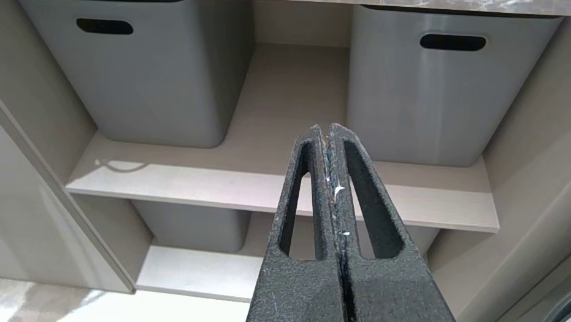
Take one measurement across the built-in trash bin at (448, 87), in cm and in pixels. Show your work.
Actual size ≈ 22.8 cm
Opposite edges: (349, 82), (517, 92)
Size in pixels = √((517 − 349)² + (92 − 82)²) = 168 px
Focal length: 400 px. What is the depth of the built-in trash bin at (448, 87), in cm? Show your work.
Depth = focal length × actual size ÷ size in pixels = 400 × 22.8 ÷ 168 = 54.3 cm
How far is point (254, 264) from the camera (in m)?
1.006
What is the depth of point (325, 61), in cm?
88.6
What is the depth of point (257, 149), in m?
0.717
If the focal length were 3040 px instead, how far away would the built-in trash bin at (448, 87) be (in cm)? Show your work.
Depth = focal length × actual size ÷ size in pixels = 3040 × 22.8 ÷ 168 = 412.6 cm
